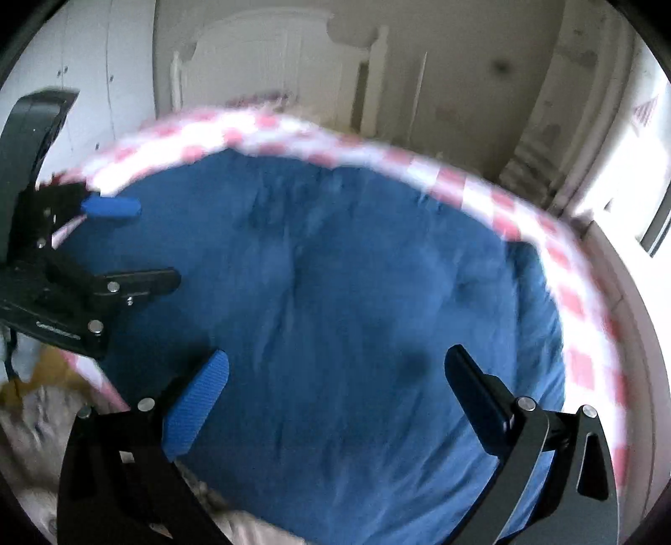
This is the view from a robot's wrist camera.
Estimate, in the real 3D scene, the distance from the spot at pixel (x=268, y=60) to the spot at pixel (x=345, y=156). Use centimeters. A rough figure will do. 117cm
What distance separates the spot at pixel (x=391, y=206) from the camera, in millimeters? 215mm
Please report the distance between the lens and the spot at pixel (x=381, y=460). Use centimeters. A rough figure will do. 10cm
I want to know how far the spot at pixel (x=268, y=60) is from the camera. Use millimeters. 1012mm
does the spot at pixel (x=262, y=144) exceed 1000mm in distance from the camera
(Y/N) N
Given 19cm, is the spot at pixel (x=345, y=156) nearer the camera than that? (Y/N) N
